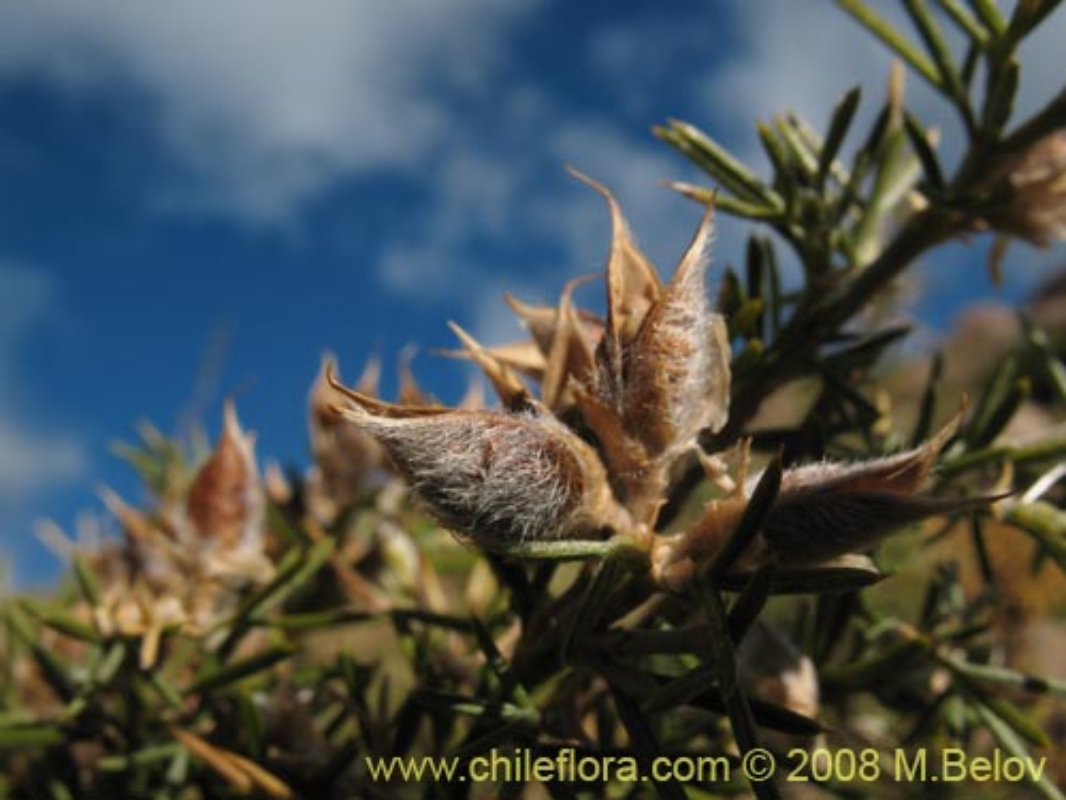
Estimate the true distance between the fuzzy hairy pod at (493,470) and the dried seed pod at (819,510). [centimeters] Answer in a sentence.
That's roughly 1.4 cm.
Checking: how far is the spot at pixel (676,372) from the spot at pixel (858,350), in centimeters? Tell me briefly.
Roughly 2.0 cm in a straight line.
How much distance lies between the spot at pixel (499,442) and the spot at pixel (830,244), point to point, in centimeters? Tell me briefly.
3.1 cm
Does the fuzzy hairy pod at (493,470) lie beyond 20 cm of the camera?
No
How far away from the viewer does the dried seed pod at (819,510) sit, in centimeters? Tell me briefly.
Around 6.8 cm.
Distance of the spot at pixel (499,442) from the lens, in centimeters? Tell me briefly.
7.0 cm.
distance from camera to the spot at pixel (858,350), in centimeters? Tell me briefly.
Approximately 8.9 cm.
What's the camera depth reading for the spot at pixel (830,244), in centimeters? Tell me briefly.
9.1 cm.
